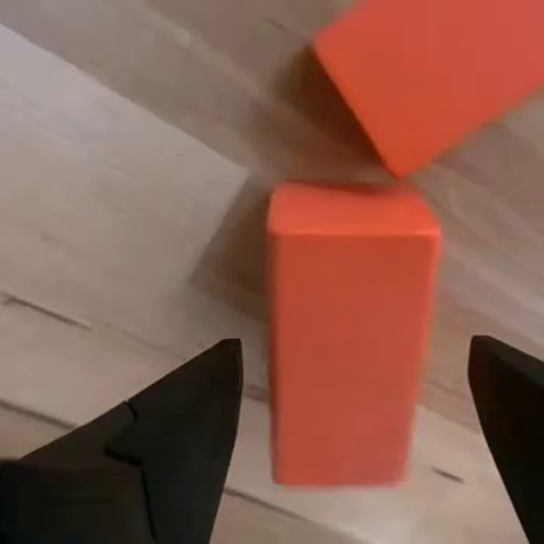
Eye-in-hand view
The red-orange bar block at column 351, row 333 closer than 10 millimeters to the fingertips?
No

